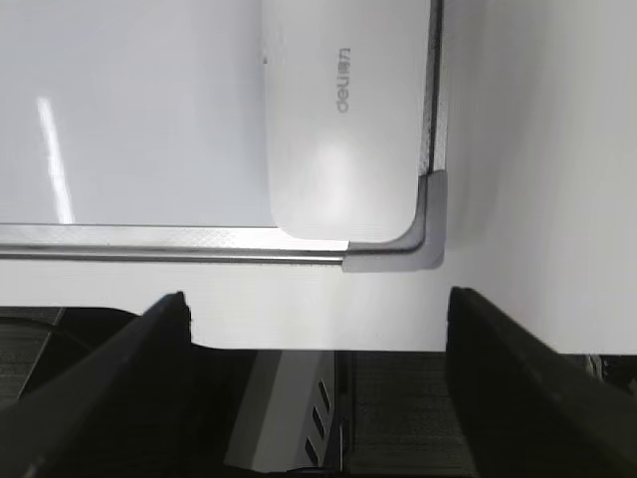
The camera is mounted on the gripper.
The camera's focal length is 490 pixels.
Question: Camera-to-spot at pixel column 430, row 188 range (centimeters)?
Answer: 23 cm.

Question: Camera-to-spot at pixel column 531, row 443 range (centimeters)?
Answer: 8 cm.

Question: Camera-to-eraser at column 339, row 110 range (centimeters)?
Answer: 21 cm.

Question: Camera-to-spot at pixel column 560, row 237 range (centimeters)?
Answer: 25 cm.

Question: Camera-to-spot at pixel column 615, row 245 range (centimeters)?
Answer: 25 cm.

